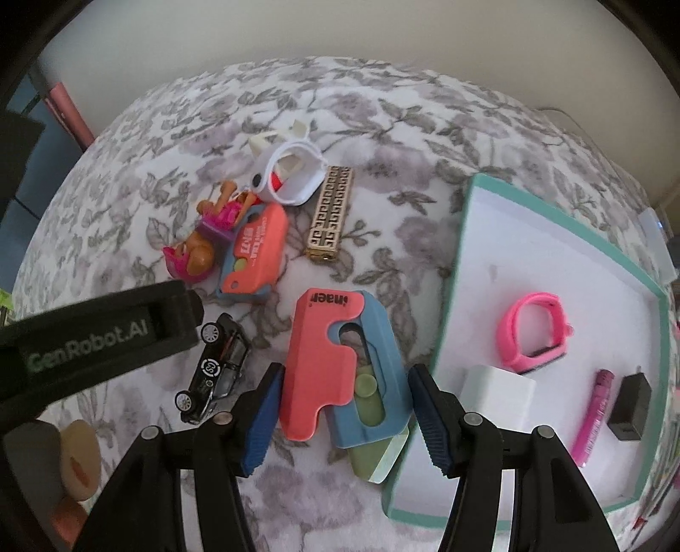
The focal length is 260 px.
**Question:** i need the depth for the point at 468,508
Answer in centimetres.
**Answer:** roughly 4.1 centimetres

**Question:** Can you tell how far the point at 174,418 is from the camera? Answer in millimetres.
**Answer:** roughly 148 millimetres

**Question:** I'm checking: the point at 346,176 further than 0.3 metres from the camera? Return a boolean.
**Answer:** false

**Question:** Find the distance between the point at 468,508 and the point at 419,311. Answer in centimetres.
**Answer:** roughly 13.3 centimetres

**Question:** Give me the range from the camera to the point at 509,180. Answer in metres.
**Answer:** roughly 0.200 metres

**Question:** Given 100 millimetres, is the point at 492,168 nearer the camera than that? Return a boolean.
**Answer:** false

